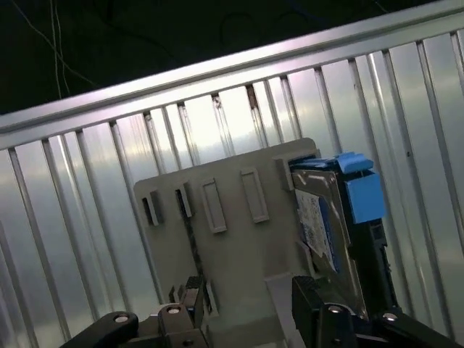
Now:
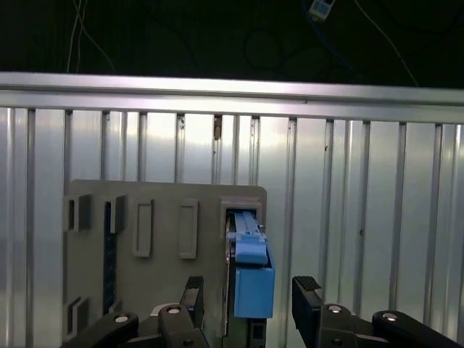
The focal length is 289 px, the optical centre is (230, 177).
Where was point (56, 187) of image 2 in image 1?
[121, 194]
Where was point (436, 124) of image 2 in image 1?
[451, 33]
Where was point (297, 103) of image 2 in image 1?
[315, 53]
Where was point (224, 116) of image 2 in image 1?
[254, 84]
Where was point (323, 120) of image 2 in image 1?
[345, 61]
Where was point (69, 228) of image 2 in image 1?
[149, 223]
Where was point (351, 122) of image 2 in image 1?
[371, 55]
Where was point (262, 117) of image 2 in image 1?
[289, 75]
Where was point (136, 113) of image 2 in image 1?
[174, 105]
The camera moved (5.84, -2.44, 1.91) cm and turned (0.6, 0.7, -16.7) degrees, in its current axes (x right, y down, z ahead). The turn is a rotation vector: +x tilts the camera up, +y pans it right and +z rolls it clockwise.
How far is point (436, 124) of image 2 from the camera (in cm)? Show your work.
Match in image 1: (451, 33)
Lens distortion: small
Corrected for the turn = (451, 33) rotated by (-0.6, -0.7, 16.7) degrees = (476, 106)
Shift in x = 476 - 436 = 40 px
Pixels from centre = 476 - 230 = 246 px
Depth = (focal length · move right - pixels from centre · move ahead) / shift = (289 · 5.84 - 246 · 1.91) / 40 = (1687.76 - 469.86) / 40 = 1217.9 / 40 = 30.4 cm
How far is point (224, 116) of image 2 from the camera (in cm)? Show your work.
Match in image 1: (254, 84)
Lens distortion: small
Corrected for the turn = (254, 84) rotated by (-0.6, -0.7, 16.7) degrees = (276, 98)
Shift in x = 276 - 224 = 52 px
Pixels from centre = 276 - 230 = 46 px
Depth = (focal length · move right - pixels from centre · move ahead) / shift = (289 · 5.84 - 46 · 1.91) / 52 = (1687.76 - 87.86) / 52 = 1599.9 / 52 = 30.8 cm
